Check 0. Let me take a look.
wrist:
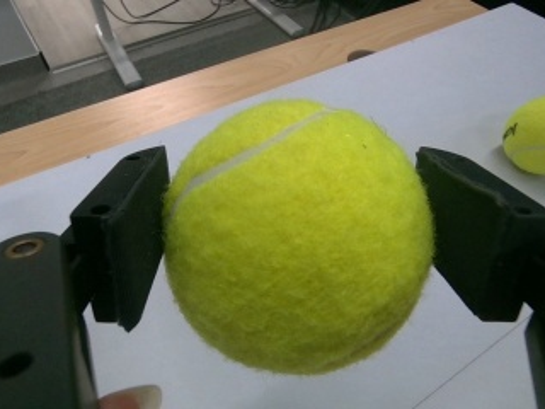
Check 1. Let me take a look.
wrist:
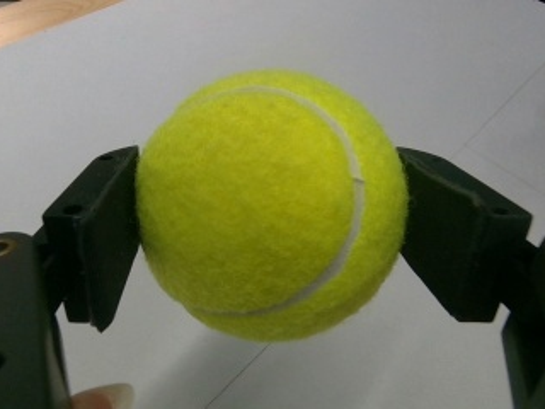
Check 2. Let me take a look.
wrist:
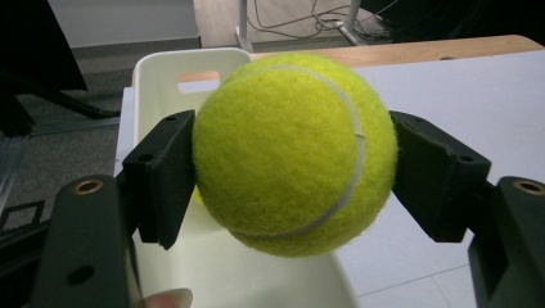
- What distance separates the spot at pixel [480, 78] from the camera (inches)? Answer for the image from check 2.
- around 17.5 in
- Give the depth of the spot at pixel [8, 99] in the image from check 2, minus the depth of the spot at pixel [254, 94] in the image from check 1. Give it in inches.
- 39.6 in
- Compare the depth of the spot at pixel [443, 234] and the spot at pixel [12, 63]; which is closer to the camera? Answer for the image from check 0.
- the spot at pixel [443, 234]
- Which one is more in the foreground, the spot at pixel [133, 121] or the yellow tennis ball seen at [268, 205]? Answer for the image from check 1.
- the yellow tennis ball seen at [268, 205]
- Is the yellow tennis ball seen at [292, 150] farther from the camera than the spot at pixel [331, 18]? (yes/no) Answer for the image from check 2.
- no
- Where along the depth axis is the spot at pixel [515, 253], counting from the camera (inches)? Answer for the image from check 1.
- around 3.2 in
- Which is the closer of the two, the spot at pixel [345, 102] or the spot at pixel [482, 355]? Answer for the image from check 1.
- the spot at pixel [345, 102]
